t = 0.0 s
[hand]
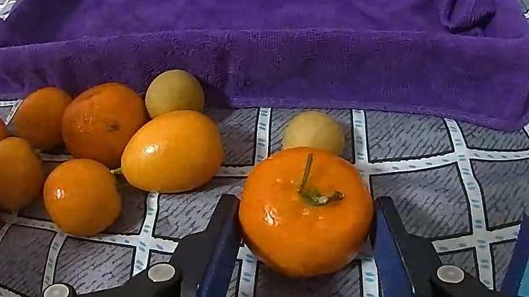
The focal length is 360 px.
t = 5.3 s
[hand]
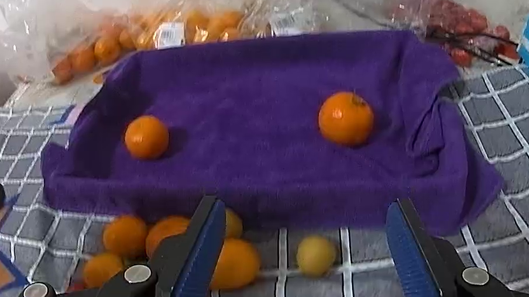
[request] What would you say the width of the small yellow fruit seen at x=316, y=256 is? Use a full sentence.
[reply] The small yellow fruit seen at x=316, y=256 measures 2.7 centimeters across.
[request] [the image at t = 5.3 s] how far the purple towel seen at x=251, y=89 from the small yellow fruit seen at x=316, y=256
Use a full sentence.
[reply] Measured in 3D, the distance from the purple towel seen at x=251, y=89 to the small yellow fruit seen at x=316, y=256 is 20.7 centimeters.
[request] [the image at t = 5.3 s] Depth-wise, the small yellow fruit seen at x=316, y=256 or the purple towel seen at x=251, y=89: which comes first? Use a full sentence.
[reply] Of the small yellow fruit seen at x=316, y=256 and the purple towel seen at x=251, y=89, nearest the camera position is the small yellow fruit.
